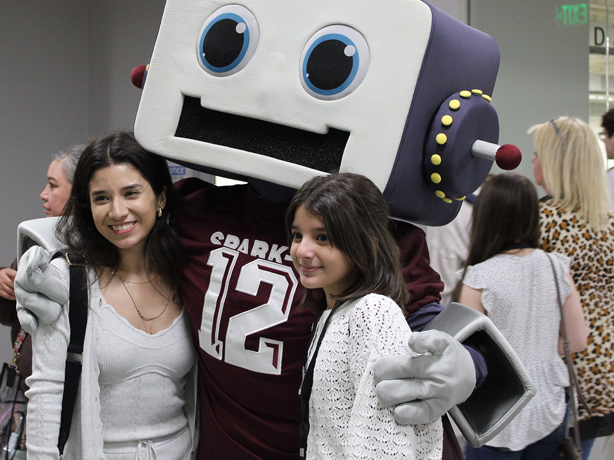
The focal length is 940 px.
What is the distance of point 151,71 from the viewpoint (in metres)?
1.76

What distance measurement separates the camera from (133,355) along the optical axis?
1820 millimetres

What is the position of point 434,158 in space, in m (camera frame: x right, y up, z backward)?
(0.22, 0.13, -1.65)

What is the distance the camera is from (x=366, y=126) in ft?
5.38

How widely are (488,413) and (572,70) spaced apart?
340 cm

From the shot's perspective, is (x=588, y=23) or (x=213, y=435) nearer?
(x=213, y=435)

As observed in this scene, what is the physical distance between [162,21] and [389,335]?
760 millimetres

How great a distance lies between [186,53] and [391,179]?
458 millimetres

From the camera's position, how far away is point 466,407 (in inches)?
69.6

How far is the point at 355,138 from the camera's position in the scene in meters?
1.64

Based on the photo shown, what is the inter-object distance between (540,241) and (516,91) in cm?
180

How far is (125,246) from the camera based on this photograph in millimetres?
1824

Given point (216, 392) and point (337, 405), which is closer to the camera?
point (337, 405)

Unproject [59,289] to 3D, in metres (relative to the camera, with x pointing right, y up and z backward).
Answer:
(-0.46, -0.11, -1.73)

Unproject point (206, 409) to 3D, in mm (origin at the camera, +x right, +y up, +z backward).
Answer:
(-206, -368, -1923)

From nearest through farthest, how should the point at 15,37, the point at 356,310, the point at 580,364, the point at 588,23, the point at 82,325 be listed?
the point at 356,310 < the point at 82,325 < the point at 580,364 < the point at 588,23 < the point at 15,37

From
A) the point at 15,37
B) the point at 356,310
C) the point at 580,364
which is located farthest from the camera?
the point at 15,37

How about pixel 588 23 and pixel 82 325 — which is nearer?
pixel 82 325

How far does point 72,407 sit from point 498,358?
2.63 ft

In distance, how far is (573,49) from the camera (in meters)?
4.76

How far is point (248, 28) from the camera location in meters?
1.70

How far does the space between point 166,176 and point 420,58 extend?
0.59 m

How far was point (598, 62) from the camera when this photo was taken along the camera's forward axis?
473cm
